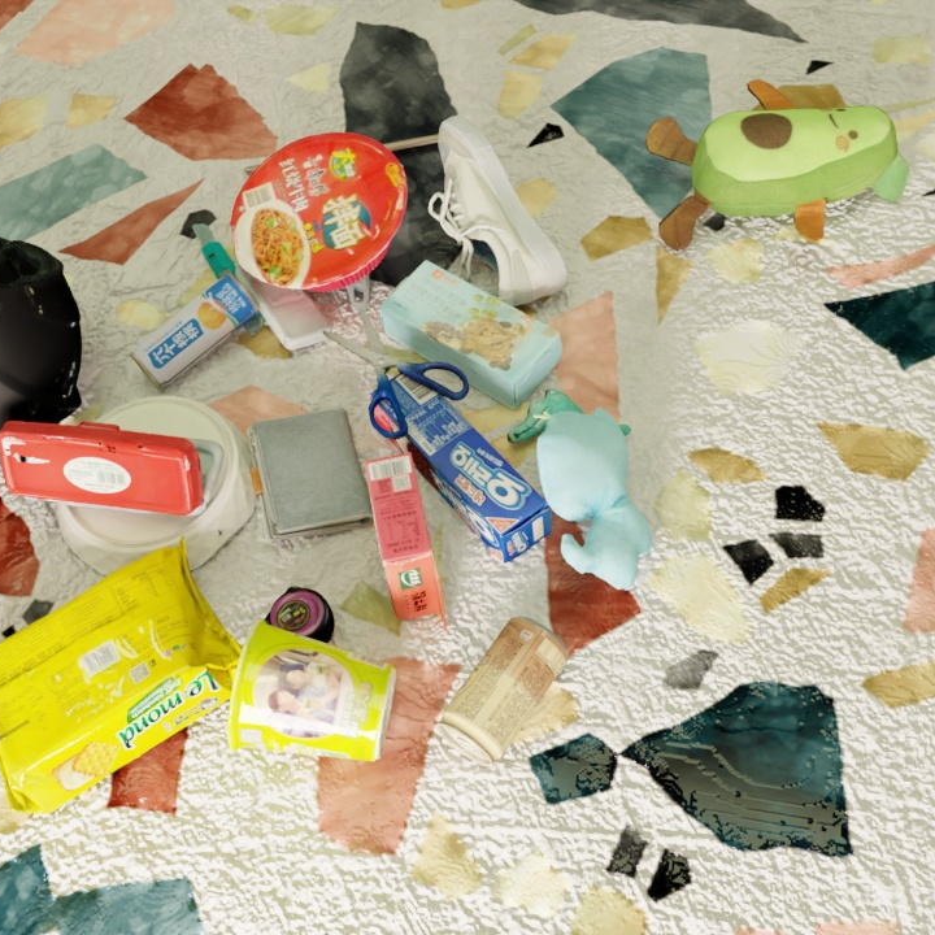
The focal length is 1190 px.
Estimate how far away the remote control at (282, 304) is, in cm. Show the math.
Opposite edges: (238, 266), (294, 351)
Physical size across the view ≈ 10.9 cm
Apparent size = sqrt((294 - 238)^2 + (351 - 266)^2) = 102 px
Distance from the camera = focal length * physical size / apparent size = 1190 * 10.9 / 102 = 127.2 cm
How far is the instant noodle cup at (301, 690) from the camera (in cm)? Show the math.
Opposite edges: (234, 681), (389, 717)
Physical size across the view ≈ 13.2 cm
Apparent size = sqrt((389 - 234)^2 + (717 - 681)^2) = 159 px
Distance from the camera = focal length * physical size / apparent size = 1190 * 13.2 / 159 = 98.8 cm
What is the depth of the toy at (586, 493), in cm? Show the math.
Opposite edges: (573, 411), (621, 590)
Physical size across the view ≈ 16.2 cm
Apparent size = sqrt((621 - 573)^2 + (590 - 411)^2) = 185 px
Distance from the camera = focal length * physical size / apparent size = 1190 * 16.2 / 185 = 104.2 cm
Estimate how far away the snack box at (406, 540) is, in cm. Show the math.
Opposite edges: (385, 456), (421, 617)
Physical size across the view ≈ 14.3 cm
Apparent size = sqrt((421 - 385)^2 + (617 - 456)^2) = 165 px
Distance from the camera = focal length * physical size / apparent size = 1190 * 14.3 / 165 = 103.1 cm
